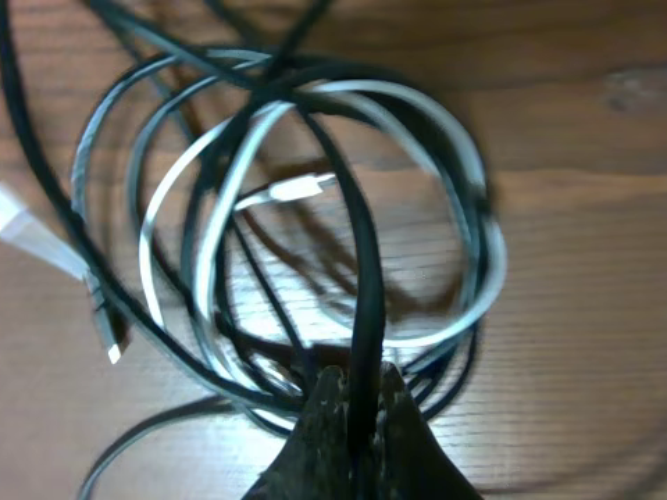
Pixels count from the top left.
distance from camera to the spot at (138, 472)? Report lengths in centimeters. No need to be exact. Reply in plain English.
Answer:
Relative to the camera, the spot at (138, 472) sits at a depth of 22 centimeters.
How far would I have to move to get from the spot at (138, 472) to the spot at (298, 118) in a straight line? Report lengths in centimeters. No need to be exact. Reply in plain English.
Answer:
A string stretched from the spot at (138, 472) to the spot at (298, 118) would measure 18 centimeters.
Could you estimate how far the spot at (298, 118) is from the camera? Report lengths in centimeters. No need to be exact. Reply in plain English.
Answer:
The spot at (298, 118) has a depth from the camera of 17 centimeters.
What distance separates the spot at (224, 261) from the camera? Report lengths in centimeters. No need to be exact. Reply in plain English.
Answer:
The distance from the camera to the spot at (224, 261) is 19 centimeters.
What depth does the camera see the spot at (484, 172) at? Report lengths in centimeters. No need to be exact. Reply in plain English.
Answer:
In this image, the depth of the spot at (484, 172) is roughly 17 centimeters.
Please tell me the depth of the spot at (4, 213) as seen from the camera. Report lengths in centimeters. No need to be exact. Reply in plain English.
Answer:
The estimated depth of the spot at (4, 213) from the camera is 19 centimeters.
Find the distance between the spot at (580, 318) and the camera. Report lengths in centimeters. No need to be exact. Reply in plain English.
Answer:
The spot at (580, 318) sits 18 centimeters from the camera.
